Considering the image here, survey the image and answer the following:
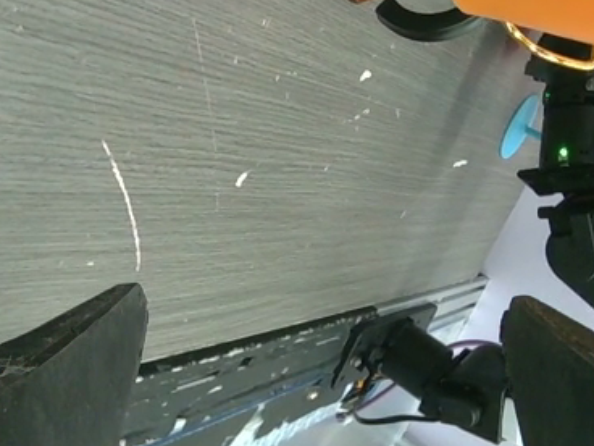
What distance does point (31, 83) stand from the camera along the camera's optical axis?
22.3 centimetres

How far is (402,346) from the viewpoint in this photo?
0.64 meters

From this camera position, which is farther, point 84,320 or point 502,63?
point 502,63

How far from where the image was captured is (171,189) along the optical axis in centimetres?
30.5

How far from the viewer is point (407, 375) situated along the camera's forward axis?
2.084 feet

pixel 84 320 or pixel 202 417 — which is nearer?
pixel 84 320

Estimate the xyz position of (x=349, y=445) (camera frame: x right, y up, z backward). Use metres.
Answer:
(0.065, -0.271, -0.769)

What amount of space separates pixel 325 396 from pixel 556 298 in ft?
1.44

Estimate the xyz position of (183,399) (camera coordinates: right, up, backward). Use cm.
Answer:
(-7.3, -11.4, -41.1)

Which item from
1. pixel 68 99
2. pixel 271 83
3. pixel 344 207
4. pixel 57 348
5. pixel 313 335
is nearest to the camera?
pixel 57 348

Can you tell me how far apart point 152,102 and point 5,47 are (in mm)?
69

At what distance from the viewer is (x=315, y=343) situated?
535 millimetres

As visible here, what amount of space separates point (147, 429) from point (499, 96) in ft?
1.38

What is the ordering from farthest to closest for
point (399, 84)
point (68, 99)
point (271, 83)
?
1. point (399, 84)
2. point (271, 83)
3. point (68, 99)

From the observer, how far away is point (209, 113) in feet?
0.98

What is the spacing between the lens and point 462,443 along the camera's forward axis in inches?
37.49

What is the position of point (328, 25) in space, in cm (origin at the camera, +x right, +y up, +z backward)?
(1.7, 10.4, -33.3)

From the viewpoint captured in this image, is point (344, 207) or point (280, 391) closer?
point (344, 207)

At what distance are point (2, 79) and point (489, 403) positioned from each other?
50.1 centimetres

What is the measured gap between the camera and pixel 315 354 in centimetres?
54.7

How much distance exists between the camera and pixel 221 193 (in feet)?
1.10

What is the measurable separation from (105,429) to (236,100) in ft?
0.68

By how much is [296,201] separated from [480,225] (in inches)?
16.27
